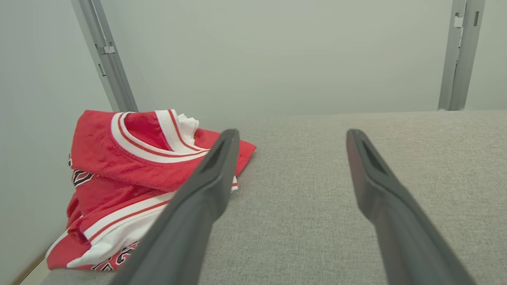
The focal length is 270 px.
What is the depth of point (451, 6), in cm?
64.8
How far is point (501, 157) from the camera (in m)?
0.327
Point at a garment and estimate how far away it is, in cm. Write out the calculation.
Location: (137, 154)
Endpoints: (115, 268), (151, 112)
Size in the image = sqrt((151 - 115)^2 + (268 - 112)^2) = 160 px
True size: about 16.6 cm
Depth = focal length * true size / size in the image = 270 * 16.6 / 160 = 28.0 cm
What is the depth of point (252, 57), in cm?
78.1
